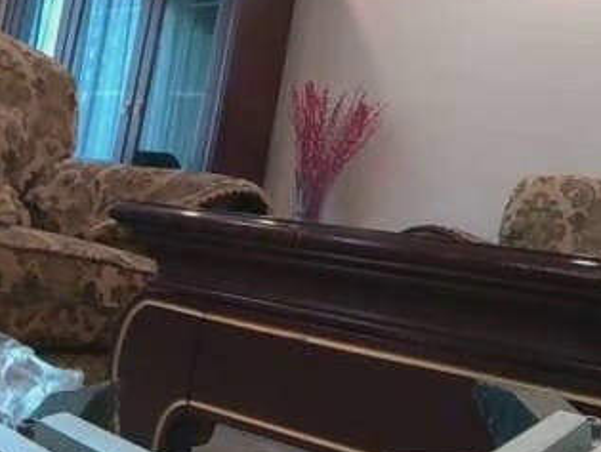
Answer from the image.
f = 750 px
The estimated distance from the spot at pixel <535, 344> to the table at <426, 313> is 9 centimetres.
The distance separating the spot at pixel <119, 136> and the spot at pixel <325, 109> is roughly 95 centimetres.
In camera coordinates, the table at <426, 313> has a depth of 65 centimetres.
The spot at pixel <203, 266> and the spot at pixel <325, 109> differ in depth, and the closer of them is the spot at pixel <203, 266>.
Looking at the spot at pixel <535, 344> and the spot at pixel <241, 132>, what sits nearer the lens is the spot at pixel <535, 344>.
